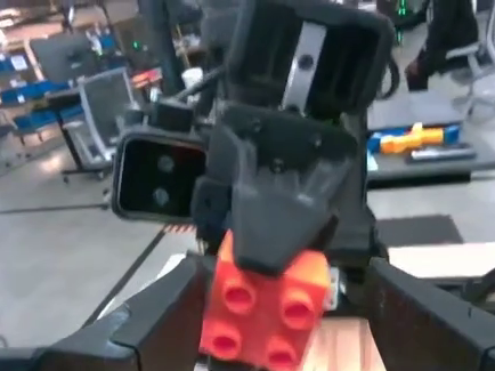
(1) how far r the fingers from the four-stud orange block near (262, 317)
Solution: 0.016 m
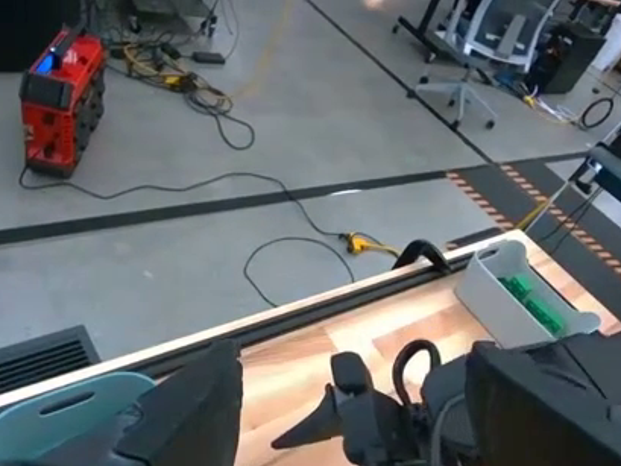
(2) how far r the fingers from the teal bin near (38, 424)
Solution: 0.411 m
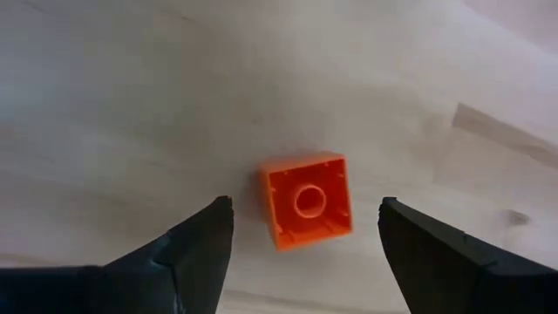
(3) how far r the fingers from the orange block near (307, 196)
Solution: 0.005 m
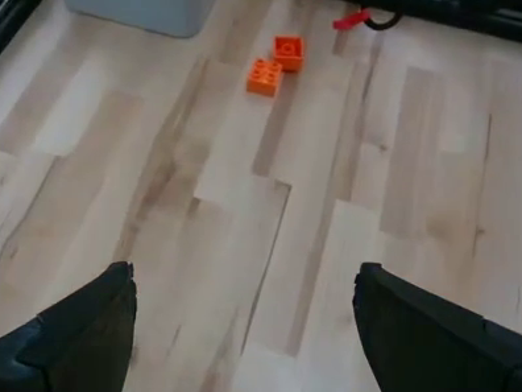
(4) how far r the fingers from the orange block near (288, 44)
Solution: 0.418 m
